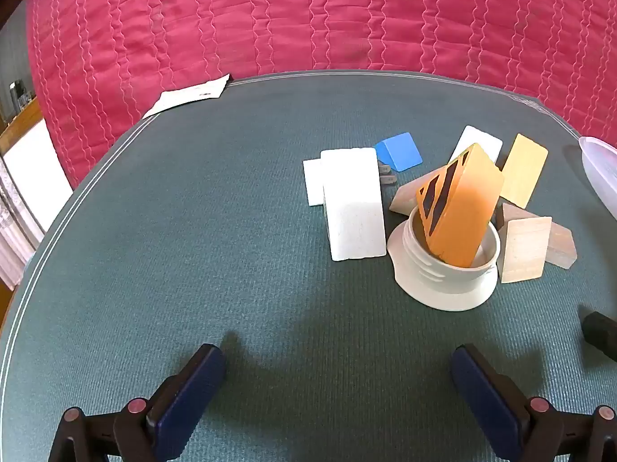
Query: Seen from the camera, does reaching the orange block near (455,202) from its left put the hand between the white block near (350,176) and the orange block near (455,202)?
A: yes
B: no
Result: A
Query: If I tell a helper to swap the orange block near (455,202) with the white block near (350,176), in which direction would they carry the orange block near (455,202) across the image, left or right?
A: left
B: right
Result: A
